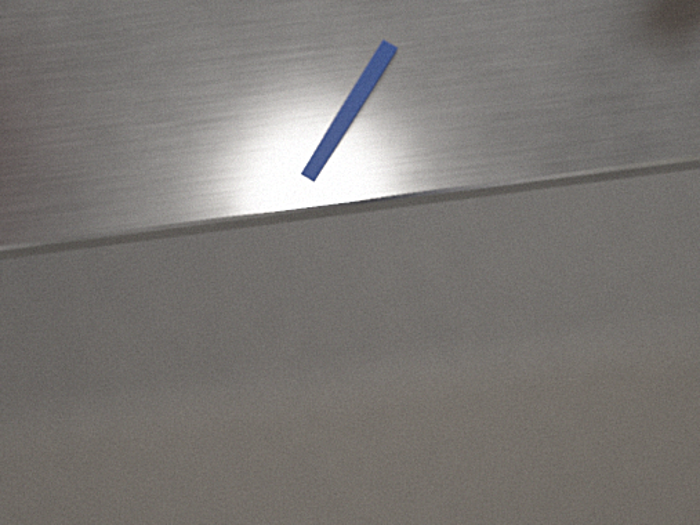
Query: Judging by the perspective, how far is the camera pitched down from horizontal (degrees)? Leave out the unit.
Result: 85
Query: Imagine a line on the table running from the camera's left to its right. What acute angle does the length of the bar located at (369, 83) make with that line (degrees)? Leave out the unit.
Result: 59
